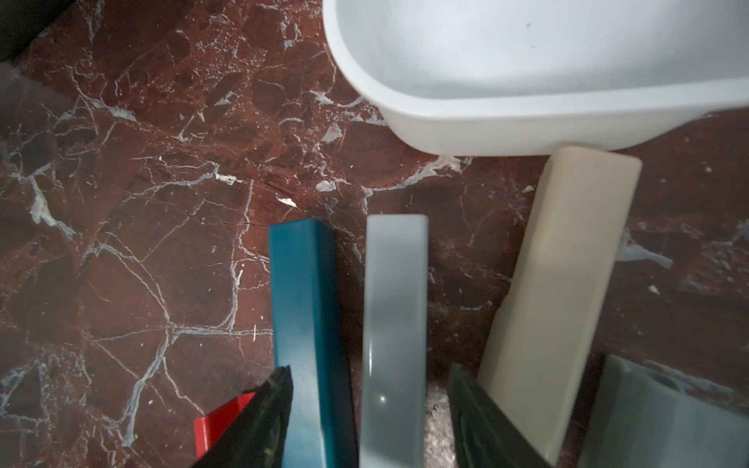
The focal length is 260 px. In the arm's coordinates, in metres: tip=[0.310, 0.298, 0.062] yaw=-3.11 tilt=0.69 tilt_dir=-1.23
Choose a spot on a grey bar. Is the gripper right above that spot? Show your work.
Grey bar: at (395, 316)
Spot straight below the gripper: (378, 368)
Offset right in the picture ~ 0.007 m
Offset up in the picture ~ 0.020 m
Picture right, in the arm's axes = (cos(yaw), sin(yaw)) = (cos(-3.11), sin(-3.11)) = (-1.000, -0.032)
Picture up, in the arm's axes = (-sin(yaw), cos(yaw)) = (0.032, -1.000)
Move = offset right * picture right + offset up * picture up = 0.007 * (-1.000, -0.032) + 0.020 * (0.032, -1.000) = (-0.006, -0.020) m
Target = tip + move = (0.310, 0.298) + (-0.006, -0.020) = (0.304, 0.278) m
Length of the move = sqrt((-0.006)**2 + (-0.020)**2) = 0.021 m
Lined up (within 0.02 m)? 0.021 >= 0.02, so no
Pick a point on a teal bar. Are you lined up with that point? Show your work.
Teal bar: at (303, 303)
Spot straight below the gripper: (378, 368)
Offset right in the picture ~ -0.036 m
Offset up in the picture ~ 0.023 m
Picture right, in the arm's axes = (cos(yaw), sin(yaw)) = (cos(-3.11), sin(-3.11)) = (-1.000, -0.032)
Picture up, in the arm's axes = (-sin(yaw), cos(yaw)) = (0.032, -1.000)
Move = offset right * picture right + offset up * picture up = -0.036 * (-1.000, -0.032) + 0.023 * (0.032, -1.000) = (0.037, -0.022) m
Target = tip + move = (0.310, 0.298) + (0.037, -0.022) = (0.347, 0.276) m
Length of the move = sqrt(0.037**2 + (-0.022)**2) = 0.043 m
Lined up (within 0.02 m)? 0.043 >= 0.02, so no
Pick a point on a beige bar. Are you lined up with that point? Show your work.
Beige bar: at (568, 284)
Spot straight below the gripper: (378, 368)
Offset right in the picture ~ 0.071 m
Offset up in the picture ~ 0.032 m
Picture right, in the arm's axes = (cos(yaw), sin(yaw)) = (cos(-3.11), sin(-3.11)) = (-1.000, -0.032)
Picture up, in the arm's axes = (-sin(yaw), cos(yaw)) = (0.032, -1.000)
Move = offset right * picture right + offset up * picture up = 0.071 * (-1.000, -0.032) + 0.032 * (0.032, -1.000) = (-0.070, -0.034) m
Target = tip + move = (0.310, 0.298) + (-0.070, -0.034) = (0.240, 0.264) m
Length of the move = sqrt((-0.070)**2 + (-0.034)**2) = 0.078 m
Lined up (within 0.02 m)? 0.078 >= 0.02, so no
